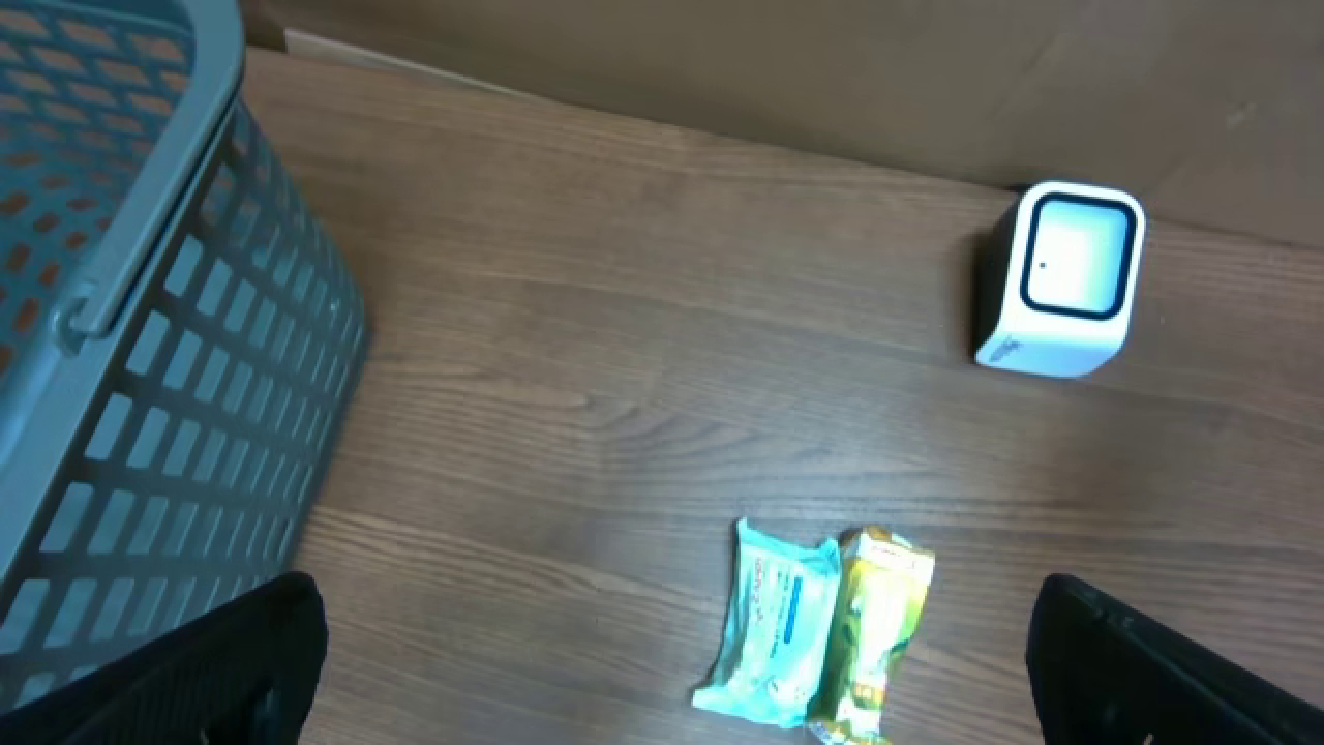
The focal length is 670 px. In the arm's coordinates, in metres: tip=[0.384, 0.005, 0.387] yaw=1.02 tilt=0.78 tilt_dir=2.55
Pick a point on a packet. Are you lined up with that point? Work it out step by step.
Packet: pixel (760, 686)
Where the gripper would land if lowered vertically: (640, 602)
Error right in the image ≈ 0.078 m
Error up in the image ≈ -0.051 m
Image right, in the arm's axes = (cos(yaw), sin(yaw)) = (cos(1.02), sin(1.02)) = (0.523, 0.852)
Image up, in the arm's axes = (-sin(yaw), cos(yaw)) = (-0.852, 0.523)
Move = error right × image right + error up × image up = 0.078 × (0.523, 0.852) + (-0.051) × (-0.852, 0.523) = (0.084, 0.040) m
New position = tip + move = (0.384, 0.005) + (0.084, 0.040) = (0.468, 0.045) m
Length of the move = √(0.084² + 0.040²) = 0.093 m
Lined up (within 0.02 m)? 0.093 ≥ 0.02, so no
